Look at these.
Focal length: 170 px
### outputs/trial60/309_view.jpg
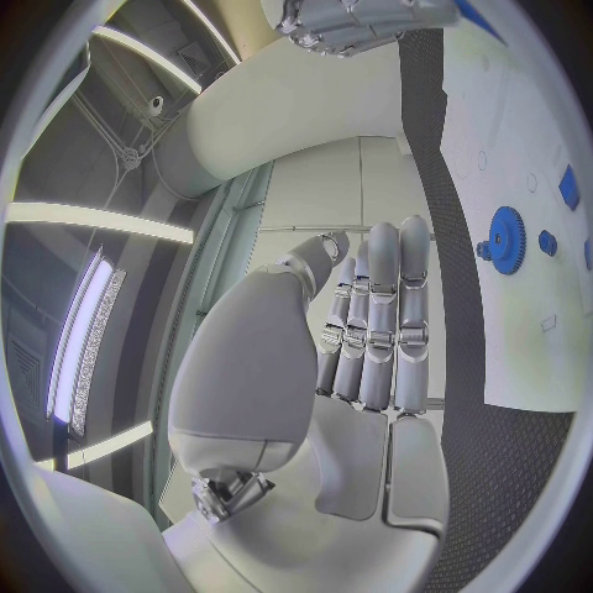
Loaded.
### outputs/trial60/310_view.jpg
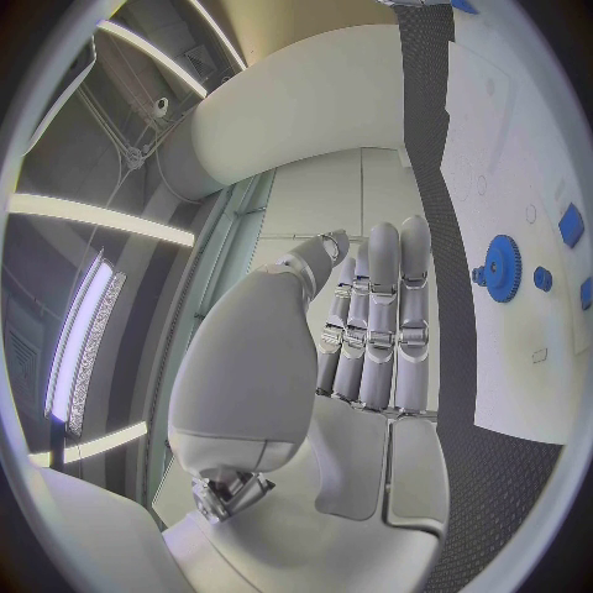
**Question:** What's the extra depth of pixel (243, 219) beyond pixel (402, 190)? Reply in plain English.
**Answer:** 2.9 ft behind.

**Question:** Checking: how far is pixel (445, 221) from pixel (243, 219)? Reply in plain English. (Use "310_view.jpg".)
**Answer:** They're about 6.8 ft apart.

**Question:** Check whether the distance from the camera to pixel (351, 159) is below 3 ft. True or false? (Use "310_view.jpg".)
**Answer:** False.

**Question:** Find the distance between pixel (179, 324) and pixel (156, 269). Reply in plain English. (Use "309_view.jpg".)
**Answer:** Somewhere around 1.6 ft.

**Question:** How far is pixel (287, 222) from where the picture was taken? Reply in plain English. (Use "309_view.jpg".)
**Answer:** Approximately 4.3 ft.

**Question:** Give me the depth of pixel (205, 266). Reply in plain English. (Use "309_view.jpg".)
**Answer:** It's 5.3 ft away.

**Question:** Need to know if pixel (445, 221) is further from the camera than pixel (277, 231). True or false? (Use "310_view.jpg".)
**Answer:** False.

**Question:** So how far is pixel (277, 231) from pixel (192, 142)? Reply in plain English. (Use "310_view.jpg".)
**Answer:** Around 3.5 ft.

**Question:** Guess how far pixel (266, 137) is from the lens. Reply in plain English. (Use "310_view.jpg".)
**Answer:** That's 3.7 ft.

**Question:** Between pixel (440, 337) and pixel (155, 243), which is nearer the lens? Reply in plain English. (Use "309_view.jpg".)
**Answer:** That's pixel (440, 337).

